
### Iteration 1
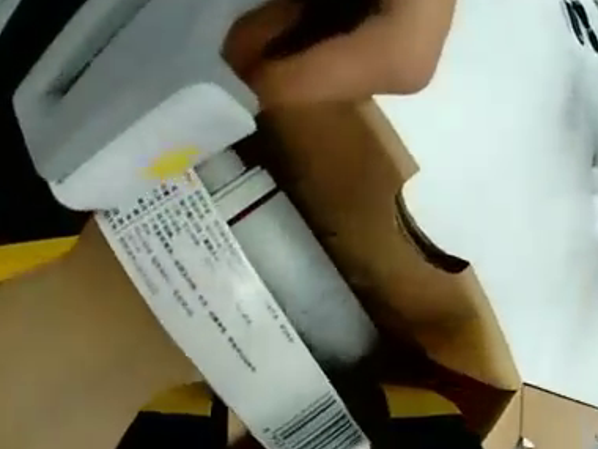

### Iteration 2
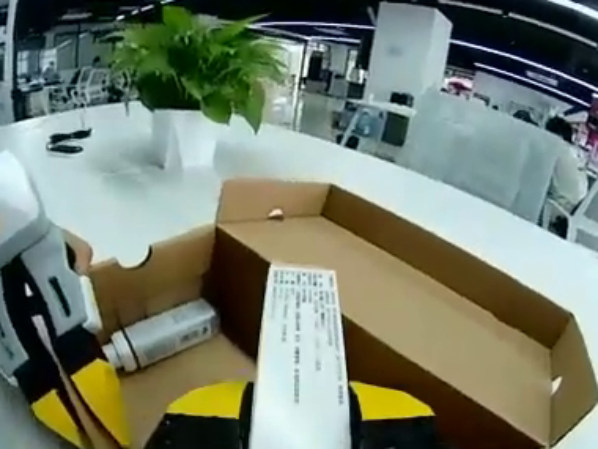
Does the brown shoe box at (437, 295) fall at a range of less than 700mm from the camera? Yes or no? Yes
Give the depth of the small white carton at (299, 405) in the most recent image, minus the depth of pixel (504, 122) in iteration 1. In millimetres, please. -149mm
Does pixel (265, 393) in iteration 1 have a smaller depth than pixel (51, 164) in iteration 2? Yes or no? Yes
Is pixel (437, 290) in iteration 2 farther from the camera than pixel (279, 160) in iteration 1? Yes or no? Yes
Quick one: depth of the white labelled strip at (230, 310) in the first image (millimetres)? Approximately 82mm
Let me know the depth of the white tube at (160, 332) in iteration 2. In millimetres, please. Approximately 235mm
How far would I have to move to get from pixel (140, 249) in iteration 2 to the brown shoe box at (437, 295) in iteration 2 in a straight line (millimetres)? Approximately 338mm
